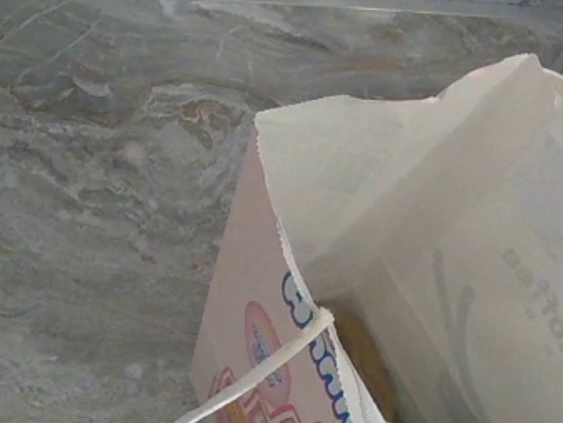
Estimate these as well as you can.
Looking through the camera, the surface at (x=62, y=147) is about 52.2 cm away.
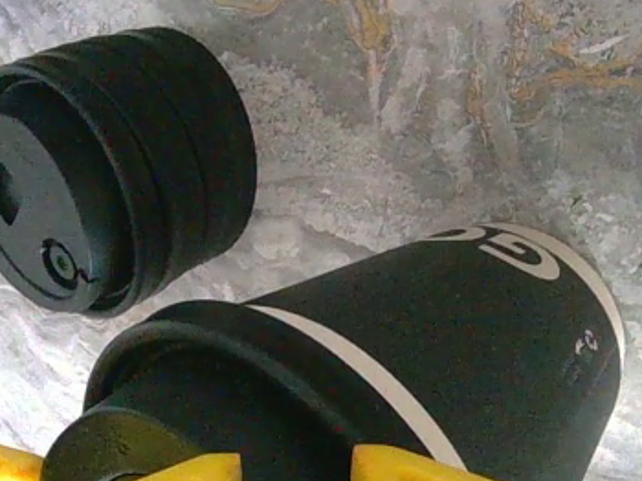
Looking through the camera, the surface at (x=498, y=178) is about 19.3 cm away.
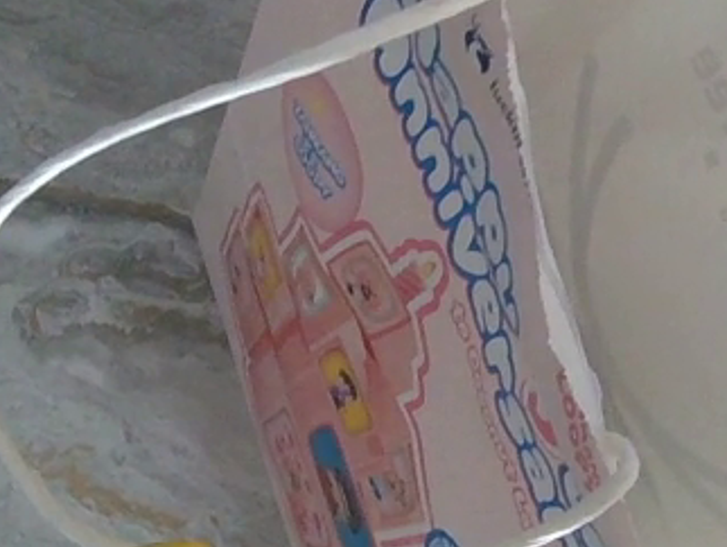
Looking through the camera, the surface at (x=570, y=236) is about 33.5 cm away.
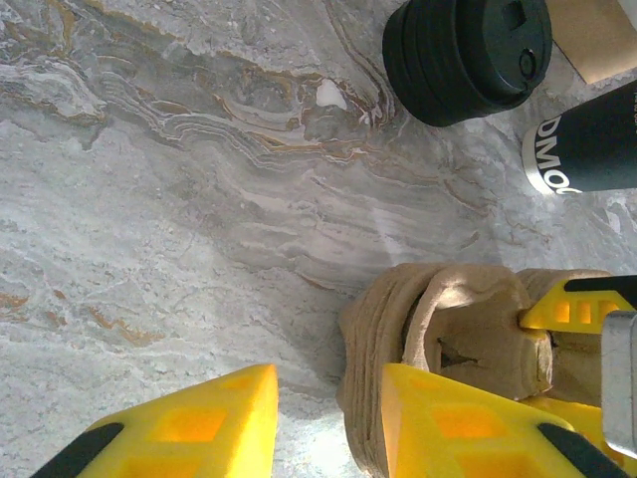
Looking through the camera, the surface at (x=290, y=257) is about 21.4 cm away.
